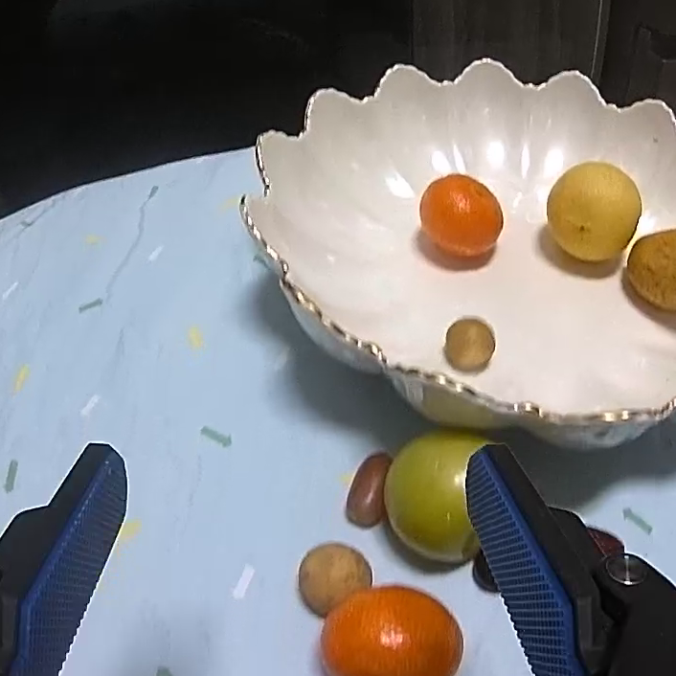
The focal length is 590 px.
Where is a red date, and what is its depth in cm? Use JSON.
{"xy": [368, 488], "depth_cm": 21.9}
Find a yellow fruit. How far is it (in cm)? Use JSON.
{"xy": [593, 211], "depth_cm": 27.5}
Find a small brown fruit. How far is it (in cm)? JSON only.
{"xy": [334, 575], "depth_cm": 18.7}
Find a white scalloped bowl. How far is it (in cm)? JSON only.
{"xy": [360, 224], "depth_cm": 33.8}
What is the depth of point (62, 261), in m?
0.355
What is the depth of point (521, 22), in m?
0.735
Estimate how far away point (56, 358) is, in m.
0.295
